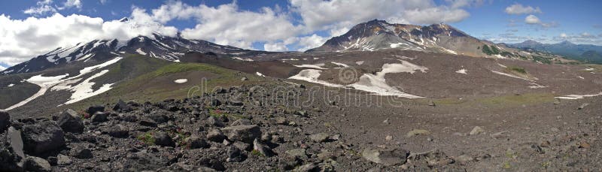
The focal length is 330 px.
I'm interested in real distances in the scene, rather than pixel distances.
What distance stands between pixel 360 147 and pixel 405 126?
11.6 metres

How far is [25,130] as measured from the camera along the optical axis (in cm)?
1280

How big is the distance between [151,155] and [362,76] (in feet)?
218

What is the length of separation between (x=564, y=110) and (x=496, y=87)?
3929 cm

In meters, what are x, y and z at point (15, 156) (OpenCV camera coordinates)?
(-9.11, 2.26, 10.57)

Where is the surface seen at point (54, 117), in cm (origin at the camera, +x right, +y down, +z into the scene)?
(-1473, 189, 1981)

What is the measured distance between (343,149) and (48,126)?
14.7 meters

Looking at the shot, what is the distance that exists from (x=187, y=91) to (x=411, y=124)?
3697cm

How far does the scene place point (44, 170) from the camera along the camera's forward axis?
11.3 metres

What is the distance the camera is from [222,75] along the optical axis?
7100 centimetres

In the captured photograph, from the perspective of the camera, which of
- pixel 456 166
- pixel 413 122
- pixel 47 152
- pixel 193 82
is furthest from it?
pixel 193 82

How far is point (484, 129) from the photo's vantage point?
94.0 ft

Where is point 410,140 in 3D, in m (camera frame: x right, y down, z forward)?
(8.67, 4.29, 26.25)

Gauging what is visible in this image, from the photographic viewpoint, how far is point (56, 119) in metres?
19.5

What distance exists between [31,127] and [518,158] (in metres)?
21.6

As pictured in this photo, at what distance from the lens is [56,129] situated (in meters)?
13.5

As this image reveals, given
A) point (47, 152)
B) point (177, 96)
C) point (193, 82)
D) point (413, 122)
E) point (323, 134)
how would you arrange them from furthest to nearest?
point (193, 82), point (177, 96), point (413, 122), point (323, 134), point (47, 152)

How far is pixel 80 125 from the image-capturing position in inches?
642

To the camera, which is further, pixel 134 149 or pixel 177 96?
pixel 177 96

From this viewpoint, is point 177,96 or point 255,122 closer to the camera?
point 255,122

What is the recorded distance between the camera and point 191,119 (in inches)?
884

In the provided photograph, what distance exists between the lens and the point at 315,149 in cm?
2027
